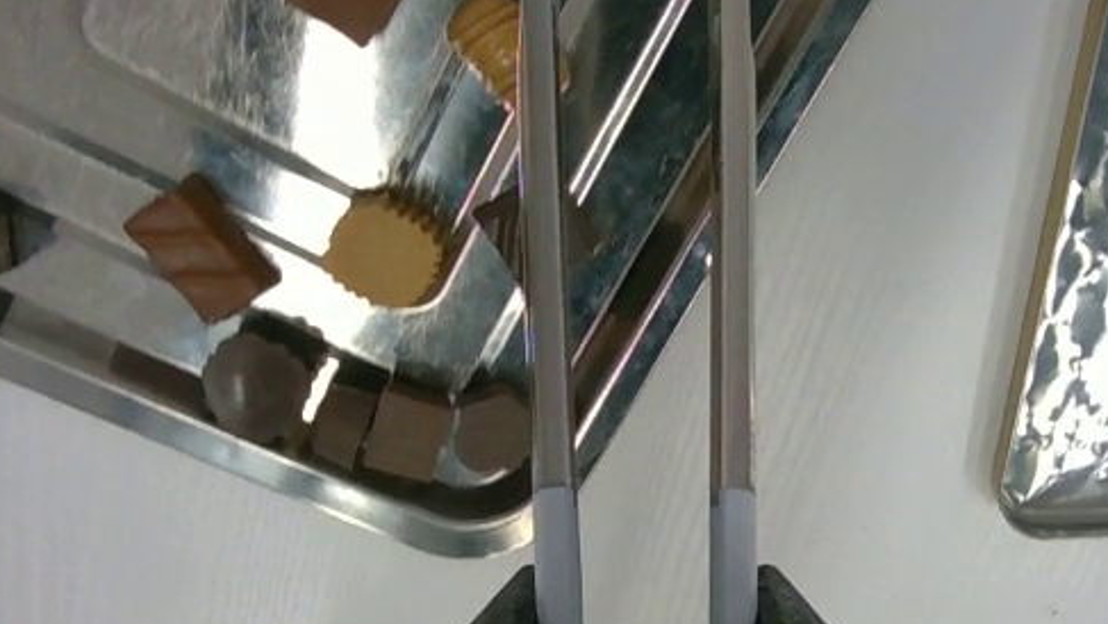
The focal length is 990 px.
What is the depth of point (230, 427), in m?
0.267
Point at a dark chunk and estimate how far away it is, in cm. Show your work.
Location: (497, 424)
Edge pixels: (493, 386), (493, 472)
Span in pixels = 472 - 386 = 86 px
Physical span ≈ 2.6 cm
Depth = focal length × physical span / span in pixels = 990 × 2.6 / 86 = 29.9 cm
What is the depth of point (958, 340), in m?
0.309
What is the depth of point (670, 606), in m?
0.336
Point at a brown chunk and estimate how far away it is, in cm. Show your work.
Location: (183, 226)
Edge pixels: (167, 277), (238, 224)
Span in pixels = √((238 - 167)² + (277 - 224)²) = 89 px
Physical span ≈ 2.2 cm
Depth = focal length × physical span / span in pixels = 990 × 2.2 / 89 = 24.5 cm
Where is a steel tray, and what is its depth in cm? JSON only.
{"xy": [83, 67], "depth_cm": 24.3}
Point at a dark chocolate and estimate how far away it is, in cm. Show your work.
Location: (410, 429)
Edge pixels: (394, 475), (422, 391)
Span in pixels = √((422 - 394)² + (475 - 391)²) = 89 px
Physical span ≈ 2.6 cm
Depth = focal length × physical span / span in pixels = 990 × 2.6 / 89 = 28.9 cm
